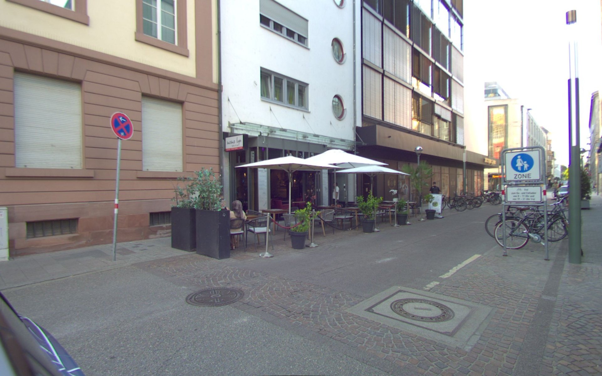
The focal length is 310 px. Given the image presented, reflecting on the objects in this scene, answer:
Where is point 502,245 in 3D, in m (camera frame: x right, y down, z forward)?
(4.77, 1.32, 7.22)

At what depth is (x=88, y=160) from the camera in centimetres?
792

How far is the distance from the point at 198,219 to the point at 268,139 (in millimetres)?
6141

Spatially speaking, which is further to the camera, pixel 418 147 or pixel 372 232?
pixel 418 147

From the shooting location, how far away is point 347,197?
1707 cm

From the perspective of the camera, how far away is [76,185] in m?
7.69

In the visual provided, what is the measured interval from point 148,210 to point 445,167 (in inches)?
1015

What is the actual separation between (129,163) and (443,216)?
15067 mm

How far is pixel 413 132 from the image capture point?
2290cm

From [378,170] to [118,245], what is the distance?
928 centimetres

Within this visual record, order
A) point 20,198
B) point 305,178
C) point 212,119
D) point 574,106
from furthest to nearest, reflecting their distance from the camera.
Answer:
point 305,178 → point 212,119 → point 20,198 → point 574,106

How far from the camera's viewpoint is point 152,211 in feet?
29.4

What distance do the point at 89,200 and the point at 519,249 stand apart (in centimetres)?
1028

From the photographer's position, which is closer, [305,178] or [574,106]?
[574,106]

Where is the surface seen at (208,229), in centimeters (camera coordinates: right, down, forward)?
(-188, 89, 667)

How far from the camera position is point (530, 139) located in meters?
71.7

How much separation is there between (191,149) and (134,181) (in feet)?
6.57

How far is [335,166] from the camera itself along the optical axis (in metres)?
11.6

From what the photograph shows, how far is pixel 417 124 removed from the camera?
23.4 m

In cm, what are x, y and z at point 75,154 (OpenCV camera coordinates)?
(-557, -79, 790)

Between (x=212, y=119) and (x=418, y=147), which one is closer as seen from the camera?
(x=212, y=119)

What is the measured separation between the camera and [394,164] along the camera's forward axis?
20.6 meters

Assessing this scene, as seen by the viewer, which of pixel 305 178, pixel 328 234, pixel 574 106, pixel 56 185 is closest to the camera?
pixel 574 106
